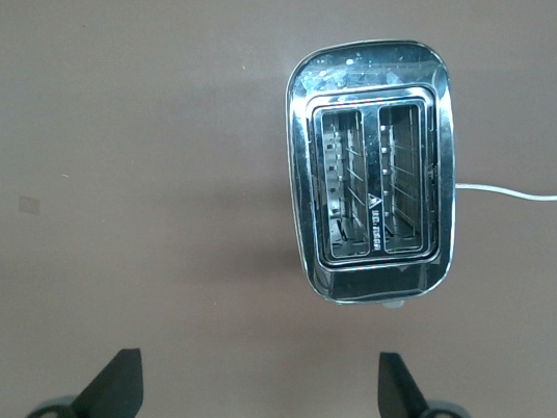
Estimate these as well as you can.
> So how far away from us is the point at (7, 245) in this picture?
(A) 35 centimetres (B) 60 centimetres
B
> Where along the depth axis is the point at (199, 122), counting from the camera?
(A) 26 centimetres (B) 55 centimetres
B
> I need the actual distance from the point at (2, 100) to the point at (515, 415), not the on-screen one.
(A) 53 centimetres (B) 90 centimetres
B
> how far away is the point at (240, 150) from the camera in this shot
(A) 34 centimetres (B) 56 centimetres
B
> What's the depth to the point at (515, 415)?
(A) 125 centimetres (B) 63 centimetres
B
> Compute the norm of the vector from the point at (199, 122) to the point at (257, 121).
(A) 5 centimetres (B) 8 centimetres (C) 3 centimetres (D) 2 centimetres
B
